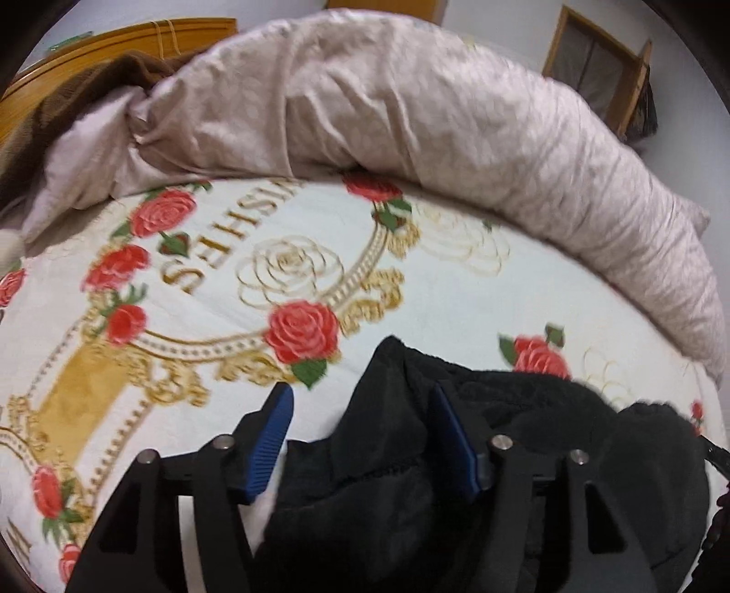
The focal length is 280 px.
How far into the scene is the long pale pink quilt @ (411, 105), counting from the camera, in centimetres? 30.2 cm
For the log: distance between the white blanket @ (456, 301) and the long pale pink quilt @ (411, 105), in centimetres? 27.4 cm
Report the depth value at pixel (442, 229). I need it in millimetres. 367 mm
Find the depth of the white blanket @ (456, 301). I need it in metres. 0.282 m
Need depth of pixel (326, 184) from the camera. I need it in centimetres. 38.8 cm
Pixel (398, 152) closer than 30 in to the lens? yes
